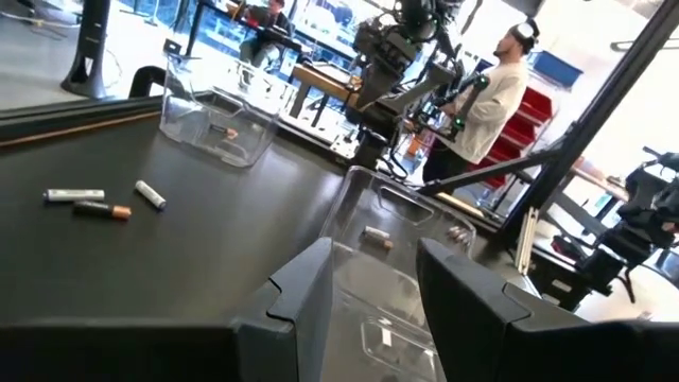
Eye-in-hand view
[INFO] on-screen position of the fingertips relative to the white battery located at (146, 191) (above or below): Below.
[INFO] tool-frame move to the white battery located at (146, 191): 0.213 meters to the left, 0.063 meters down and 0.234 meters forward.
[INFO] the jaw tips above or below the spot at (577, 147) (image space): Below.
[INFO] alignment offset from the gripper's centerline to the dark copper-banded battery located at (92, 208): 0.235 meters to the left and 0.061 meters down.
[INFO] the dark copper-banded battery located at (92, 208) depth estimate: 0.305 meters.
